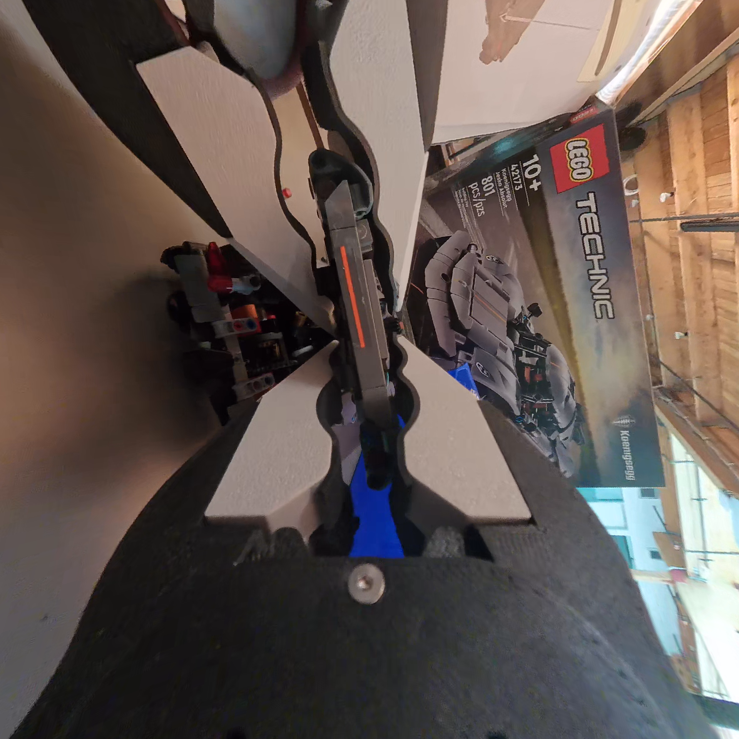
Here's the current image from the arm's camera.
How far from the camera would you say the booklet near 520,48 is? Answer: Approximately 20.5 centimeters
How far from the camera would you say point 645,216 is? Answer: Approximately 491.5 centimeters
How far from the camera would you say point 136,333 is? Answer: Approximately 15.2 centimeters
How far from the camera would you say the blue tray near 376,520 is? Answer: Approximately 22.8 centimeters
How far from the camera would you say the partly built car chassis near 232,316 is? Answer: Approximately 16.2 centimeters
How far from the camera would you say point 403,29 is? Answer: Approximately 8.3 centimeters
